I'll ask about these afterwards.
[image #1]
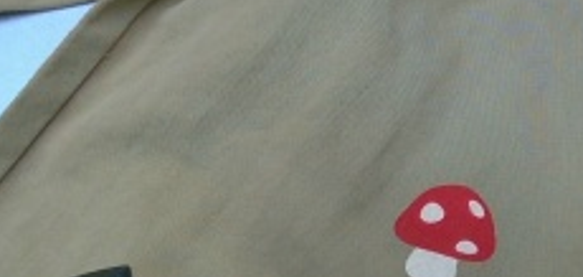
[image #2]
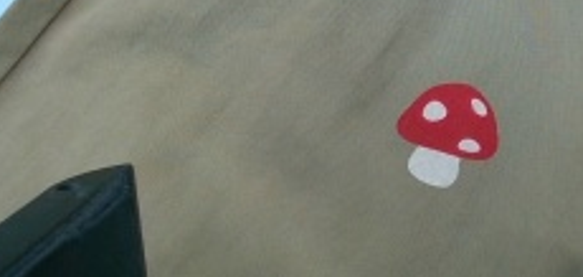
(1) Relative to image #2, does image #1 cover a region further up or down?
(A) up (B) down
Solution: A
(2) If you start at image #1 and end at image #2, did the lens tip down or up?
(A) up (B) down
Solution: B
